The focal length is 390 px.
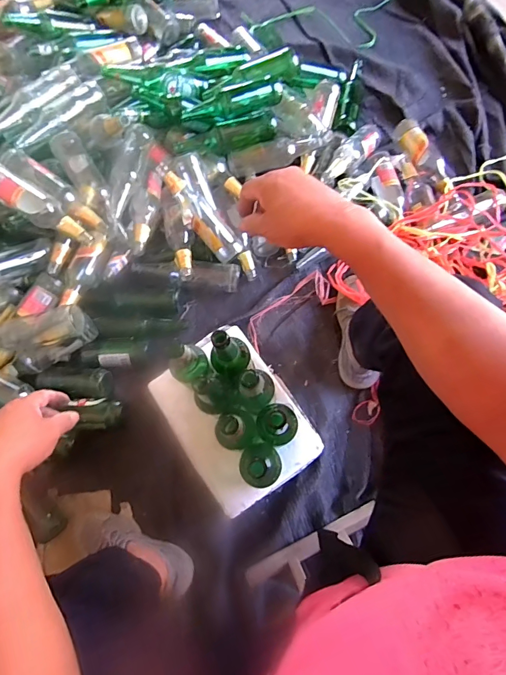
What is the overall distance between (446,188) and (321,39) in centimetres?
63.1

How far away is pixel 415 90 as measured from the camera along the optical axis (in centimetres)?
109.6

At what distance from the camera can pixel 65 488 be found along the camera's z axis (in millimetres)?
882

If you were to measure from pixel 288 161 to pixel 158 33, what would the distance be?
0.59m

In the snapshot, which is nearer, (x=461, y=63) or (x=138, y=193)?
(x=138, y=193)

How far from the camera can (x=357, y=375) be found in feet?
2.85

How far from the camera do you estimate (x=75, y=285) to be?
90.4cm

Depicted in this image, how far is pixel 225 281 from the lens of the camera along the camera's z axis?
0.98 m

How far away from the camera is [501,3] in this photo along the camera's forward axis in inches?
48.72

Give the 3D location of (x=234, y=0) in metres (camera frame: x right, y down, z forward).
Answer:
(-0.060, -1.083, 1.266)

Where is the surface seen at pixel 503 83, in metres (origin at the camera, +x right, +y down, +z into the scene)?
(0.688, -0.698, 1.080)

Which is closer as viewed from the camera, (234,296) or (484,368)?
(484,368)

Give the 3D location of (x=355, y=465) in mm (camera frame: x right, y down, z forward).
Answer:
(215, 268, 826)

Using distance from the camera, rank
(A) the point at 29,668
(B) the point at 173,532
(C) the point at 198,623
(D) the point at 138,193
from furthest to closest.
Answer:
(D) the point at 138,193 → (B) the point at 173,532 → (C) the point at 198,623 → (A) the point at 29,668

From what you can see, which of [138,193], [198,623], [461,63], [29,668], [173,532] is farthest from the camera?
[461,63]

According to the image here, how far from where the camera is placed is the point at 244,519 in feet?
2.71

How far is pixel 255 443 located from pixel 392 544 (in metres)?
0.23

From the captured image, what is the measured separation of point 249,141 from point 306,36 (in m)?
0.49

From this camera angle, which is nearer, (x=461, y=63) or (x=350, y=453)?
(x=350, y=453)

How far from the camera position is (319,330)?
0.94 metres

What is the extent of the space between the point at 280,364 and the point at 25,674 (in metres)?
0.69

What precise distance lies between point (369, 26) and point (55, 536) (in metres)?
1.62

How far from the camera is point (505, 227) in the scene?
3.021 feet
